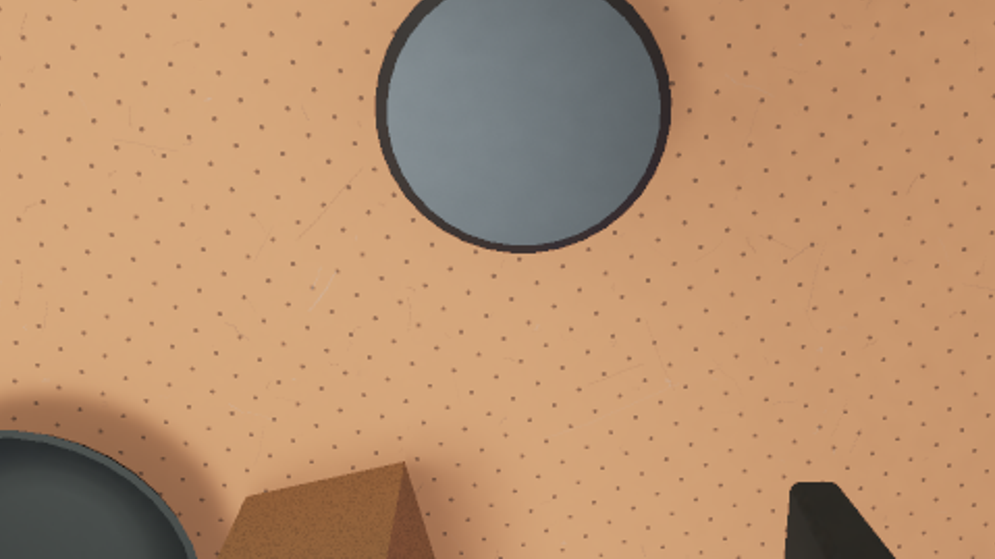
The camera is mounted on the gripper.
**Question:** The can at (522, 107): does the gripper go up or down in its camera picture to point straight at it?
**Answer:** Up

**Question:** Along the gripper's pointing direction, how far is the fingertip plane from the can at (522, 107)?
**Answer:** Roughly 0.149 m

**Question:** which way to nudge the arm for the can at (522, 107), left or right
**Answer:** Right

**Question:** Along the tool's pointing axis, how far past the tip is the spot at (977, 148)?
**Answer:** Roughly 0.190 m

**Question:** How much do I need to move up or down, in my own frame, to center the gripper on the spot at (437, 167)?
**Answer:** Up by 0.004 m

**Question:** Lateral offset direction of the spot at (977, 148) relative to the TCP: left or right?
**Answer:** Right

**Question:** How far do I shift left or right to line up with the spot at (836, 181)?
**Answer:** Right by 0.126 m

